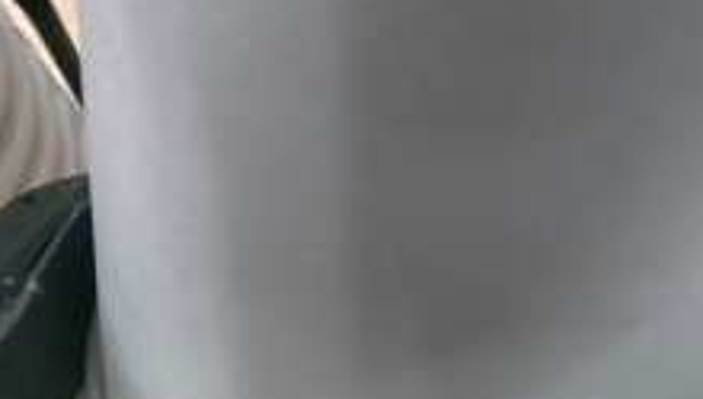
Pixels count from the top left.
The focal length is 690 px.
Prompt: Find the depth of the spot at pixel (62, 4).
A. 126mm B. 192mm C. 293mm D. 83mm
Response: C

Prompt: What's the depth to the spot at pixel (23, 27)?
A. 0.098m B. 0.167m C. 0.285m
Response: C

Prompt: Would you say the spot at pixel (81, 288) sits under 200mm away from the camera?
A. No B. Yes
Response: B

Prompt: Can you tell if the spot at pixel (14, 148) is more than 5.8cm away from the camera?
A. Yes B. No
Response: A

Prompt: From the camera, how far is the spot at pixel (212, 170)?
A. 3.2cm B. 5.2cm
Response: B

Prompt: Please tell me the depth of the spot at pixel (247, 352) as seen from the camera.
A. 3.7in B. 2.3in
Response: B

